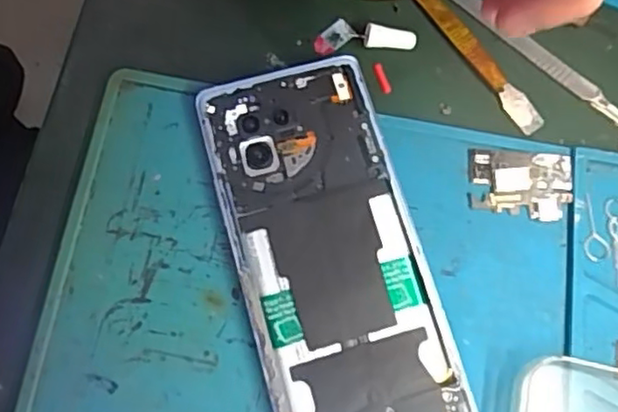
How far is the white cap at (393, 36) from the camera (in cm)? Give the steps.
Endpoints: (363, 35), (417, 39)
Physical size: about 2.5 cm
Apparent size = sqrt((417 - 363)^2 + (39 - 35)^2) = 54 px
Focal length: about 640 px
Distance = focal length * physical size / apparent size = 640 * 2.5 / 54 = 29.6 cm
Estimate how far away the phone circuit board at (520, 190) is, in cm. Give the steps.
Endpoints: (468, 182), (572, 189)
Physical size: about 4.5 cm
Apparent size = sqrt((572 - 468)^2 + (189 - 182)^2) = 104 px
Distance = focal length * physical size / apparent size = 640 * 4.5 / 104 = 27.7 cm
